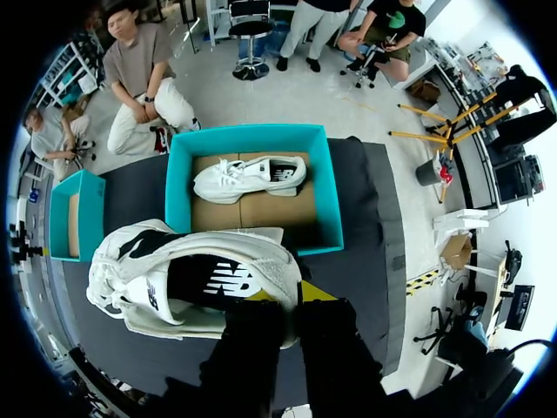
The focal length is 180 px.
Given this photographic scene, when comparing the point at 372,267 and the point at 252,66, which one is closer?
the point at 372,267

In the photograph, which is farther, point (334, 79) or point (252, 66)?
point (334, 79)

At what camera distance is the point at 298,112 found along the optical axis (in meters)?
1.43

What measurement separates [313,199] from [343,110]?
1.45 meters

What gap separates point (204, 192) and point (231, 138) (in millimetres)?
148

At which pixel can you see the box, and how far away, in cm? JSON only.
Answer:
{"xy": [326, 186], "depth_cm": 41.9}

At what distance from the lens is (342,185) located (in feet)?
1.78

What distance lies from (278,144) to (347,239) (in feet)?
1.10

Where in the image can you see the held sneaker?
(192, 279)

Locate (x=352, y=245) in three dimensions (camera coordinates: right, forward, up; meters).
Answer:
(0.179, 0.522, -0.092)

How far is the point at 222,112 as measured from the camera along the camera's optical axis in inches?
52.50

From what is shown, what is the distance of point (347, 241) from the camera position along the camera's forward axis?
0.52 metres

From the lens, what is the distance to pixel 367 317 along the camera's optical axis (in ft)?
1.64

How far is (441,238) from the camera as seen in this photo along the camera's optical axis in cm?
144.3

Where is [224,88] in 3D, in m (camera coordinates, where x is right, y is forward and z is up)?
(-0.647, 1.372, 1.212)

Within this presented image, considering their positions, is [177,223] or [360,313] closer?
[177,223]

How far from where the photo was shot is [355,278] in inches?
20.13

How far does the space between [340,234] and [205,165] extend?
1.349ft

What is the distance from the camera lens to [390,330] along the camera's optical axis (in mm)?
509
